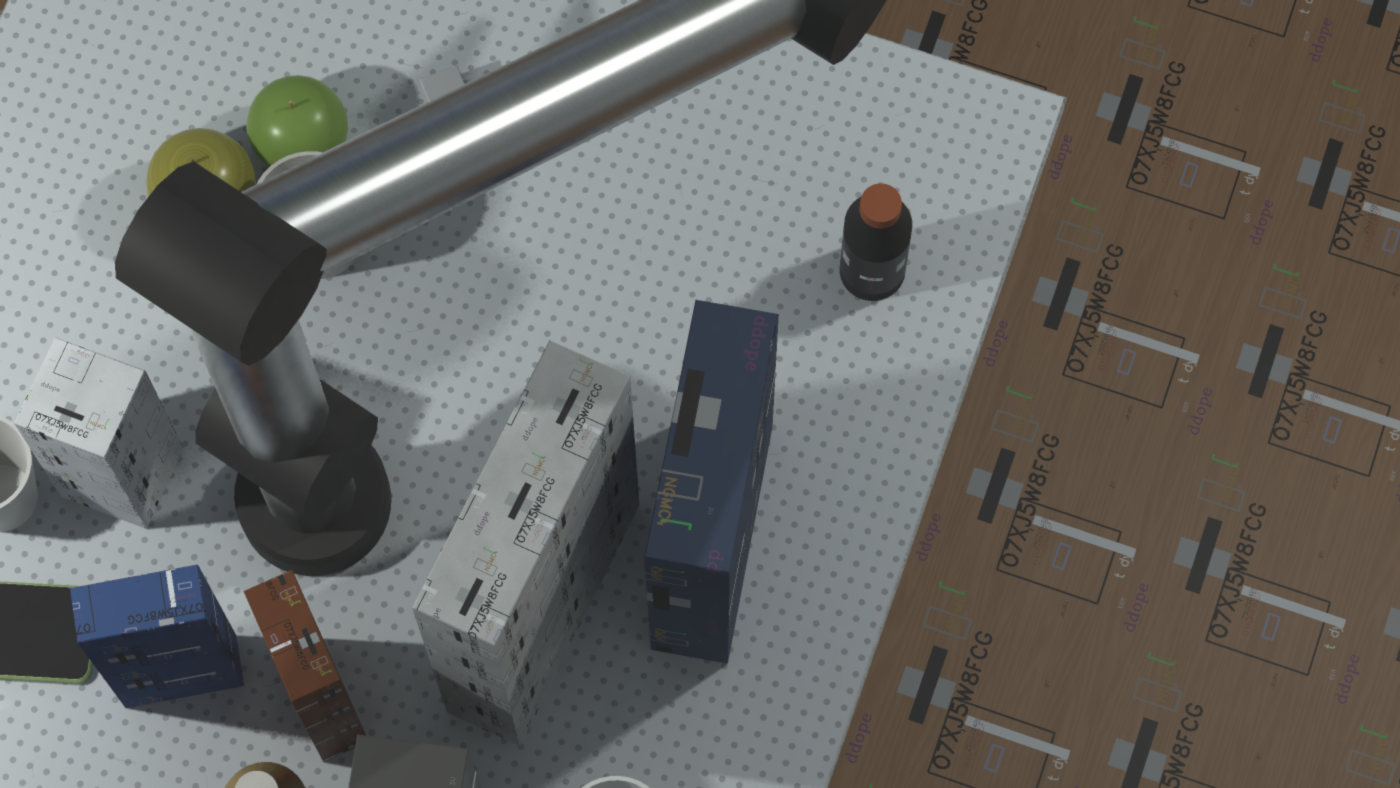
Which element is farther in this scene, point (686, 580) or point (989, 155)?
point (989, 155)

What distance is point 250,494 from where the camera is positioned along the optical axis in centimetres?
246.8

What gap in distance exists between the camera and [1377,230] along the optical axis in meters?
3.369

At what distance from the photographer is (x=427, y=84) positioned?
8.456 feet

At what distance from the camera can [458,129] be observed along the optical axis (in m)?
2.077

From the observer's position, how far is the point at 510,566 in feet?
7.137

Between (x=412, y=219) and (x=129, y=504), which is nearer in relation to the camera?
(x=412, y=219)

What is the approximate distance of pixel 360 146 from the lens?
6.745 ft

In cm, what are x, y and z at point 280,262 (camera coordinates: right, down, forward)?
(-24.6, -7.7, 197.6)

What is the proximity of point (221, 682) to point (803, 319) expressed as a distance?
0.512 m

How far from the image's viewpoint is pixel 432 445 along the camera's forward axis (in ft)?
8.256

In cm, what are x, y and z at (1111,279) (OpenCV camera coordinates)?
(41.0, -11.4, 335.4)

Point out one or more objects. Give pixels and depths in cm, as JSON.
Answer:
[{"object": "bottle", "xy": [875, 243], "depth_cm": 245.0}]

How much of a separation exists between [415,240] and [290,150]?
11.9 cm

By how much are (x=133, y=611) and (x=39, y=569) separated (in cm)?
23.8

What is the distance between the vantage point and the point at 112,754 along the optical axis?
8.016ft

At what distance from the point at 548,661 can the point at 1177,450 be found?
107.3 cm
